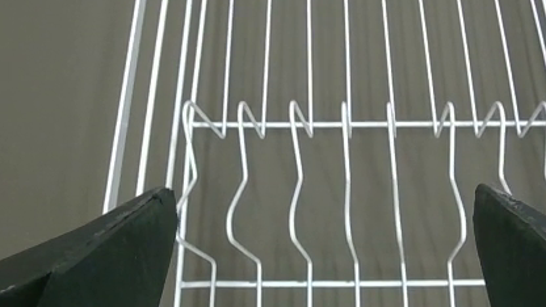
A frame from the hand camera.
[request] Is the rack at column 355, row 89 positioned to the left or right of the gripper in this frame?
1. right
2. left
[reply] 1
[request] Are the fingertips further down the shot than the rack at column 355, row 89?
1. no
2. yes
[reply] 2
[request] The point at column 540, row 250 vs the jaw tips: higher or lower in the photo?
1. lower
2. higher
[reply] 1
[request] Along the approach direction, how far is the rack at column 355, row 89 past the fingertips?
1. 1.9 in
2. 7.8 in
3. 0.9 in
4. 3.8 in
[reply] 2
